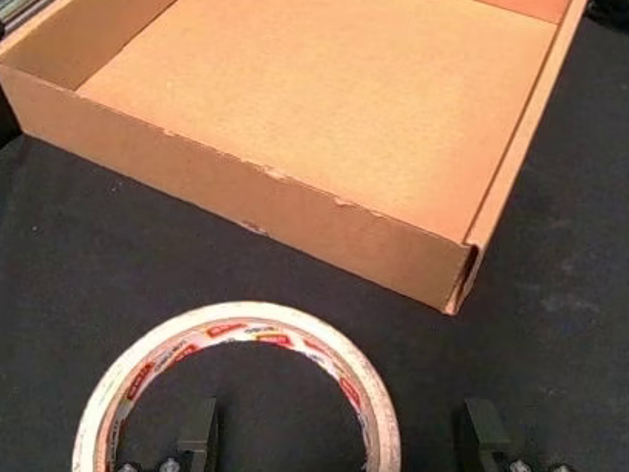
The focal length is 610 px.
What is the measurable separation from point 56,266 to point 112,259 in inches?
0.79

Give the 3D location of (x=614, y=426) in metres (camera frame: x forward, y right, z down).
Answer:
(0.188, 0.094, 0.060)

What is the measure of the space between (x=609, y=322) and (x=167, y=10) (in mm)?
257

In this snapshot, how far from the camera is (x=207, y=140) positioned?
0.26 m

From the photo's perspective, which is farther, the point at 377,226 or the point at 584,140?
the point at 584,140

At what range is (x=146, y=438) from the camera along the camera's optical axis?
185mm

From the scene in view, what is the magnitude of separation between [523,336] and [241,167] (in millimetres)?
111

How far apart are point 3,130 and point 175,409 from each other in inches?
5.68

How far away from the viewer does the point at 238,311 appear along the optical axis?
0.20 m

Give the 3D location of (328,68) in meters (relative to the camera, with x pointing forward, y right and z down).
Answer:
(0.291, 0.007, -0.080)

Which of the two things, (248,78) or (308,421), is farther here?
(248,78)

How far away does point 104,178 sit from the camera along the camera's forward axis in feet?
0.81

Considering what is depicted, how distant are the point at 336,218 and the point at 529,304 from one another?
0.250 feet

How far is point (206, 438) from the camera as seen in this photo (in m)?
0.17

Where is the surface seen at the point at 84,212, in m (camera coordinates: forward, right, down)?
(0.237, -0.090, -0.009)

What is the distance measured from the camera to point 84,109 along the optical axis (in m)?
0.23

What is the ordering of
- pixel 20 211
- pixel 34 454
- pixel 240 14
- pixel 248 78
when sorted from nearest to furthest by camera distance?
pixel 34 454
pixel 20 211
pixel 248 78
pixel 240 14

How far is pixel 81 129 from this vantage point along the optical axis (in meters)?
0.24

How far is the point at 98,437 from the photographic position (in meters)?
0.18

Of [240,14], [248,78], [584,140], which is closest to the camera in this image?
[584,140]

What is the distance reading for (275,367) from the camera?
0.20 meters

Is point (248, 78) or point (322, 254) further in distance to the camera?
point (248, 78)

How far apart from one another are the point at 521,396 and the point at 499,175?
0.234ft
